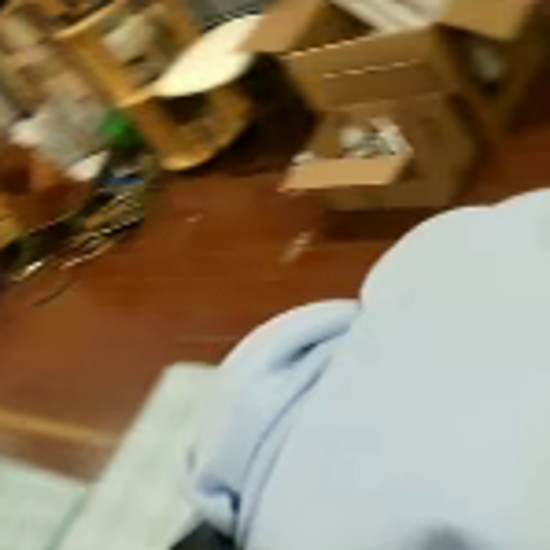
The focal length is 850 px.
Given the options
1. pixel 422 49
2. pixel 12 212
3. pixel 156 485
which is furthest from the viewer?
pixel 12 212

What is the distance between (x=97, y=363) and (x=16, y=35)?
4.057 feet

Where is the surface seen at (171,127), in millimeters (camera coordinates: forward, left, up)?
(2866, 343, 488)

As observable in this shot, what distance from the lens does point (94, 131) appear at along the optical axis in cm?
313.6

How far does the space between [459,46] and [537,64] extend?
13.28 inches

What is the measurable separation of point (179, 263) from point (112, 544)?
1680 mm

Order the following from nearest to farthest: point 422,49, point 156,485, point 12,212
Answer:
point 156,485
point 422,49
point 12,212

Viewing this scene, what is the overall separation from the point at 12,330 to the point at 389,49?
1.511m

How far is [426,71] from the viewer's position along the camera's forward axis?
7.128 ft

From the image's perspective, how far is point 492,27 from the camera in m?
2.105

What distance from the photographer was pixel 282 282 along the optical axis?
222.2 centimetres

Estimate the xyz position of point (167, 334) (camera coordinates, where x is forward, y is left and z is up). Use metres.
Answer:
(2.319, 0.294, -0.162)

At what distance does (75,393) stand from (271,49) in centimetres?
110.9

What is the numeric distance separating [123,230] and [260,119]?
59.8cm

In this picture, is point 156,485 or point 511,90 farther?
point 511,90

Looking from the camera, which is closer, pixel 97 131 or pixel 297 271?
pixel 297 271

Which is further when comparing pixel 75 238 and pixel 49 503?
pixel 75 238

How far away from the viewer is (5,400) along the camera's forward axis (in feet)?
8.223

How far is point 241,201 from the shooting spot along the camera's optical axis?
2.635m

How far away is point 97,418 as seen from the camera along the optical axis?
2197mm

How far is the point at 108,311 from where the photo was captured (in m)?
2.570

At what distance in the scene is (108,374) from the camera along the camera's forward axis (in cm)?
232.1

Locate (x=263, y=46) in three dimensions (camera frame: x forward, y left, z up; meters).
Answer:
(2.497, 0.032, 0.652)
